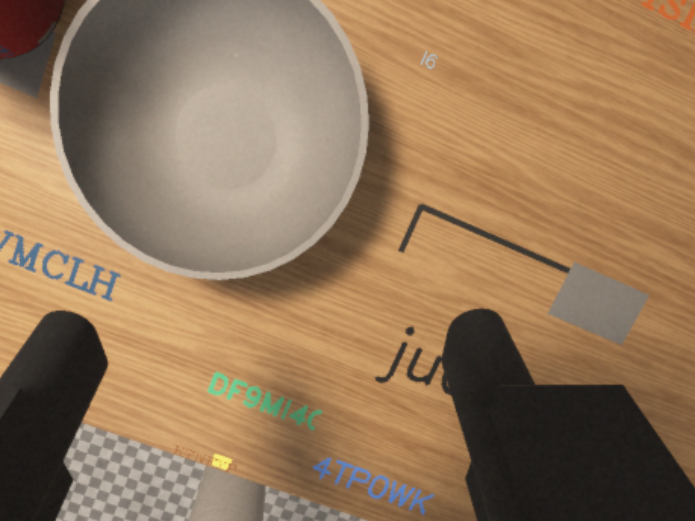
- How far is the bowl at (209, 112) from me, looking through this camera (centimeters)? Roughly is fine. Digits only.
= 22
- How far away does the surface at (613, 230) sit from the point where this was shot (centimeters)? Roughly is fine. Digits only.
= 26
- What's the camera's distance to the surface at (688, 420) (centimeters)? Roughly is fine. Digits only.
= 28
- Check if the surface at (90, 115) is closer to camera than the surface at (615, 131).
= Yes
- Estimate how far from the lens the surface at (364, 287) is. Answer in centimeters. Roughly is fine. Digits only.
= 25
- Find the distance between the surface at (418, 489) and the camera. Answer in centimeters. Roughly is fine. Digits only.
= 26
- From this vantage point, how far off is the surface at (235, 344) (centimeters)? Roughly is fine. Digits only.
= 24
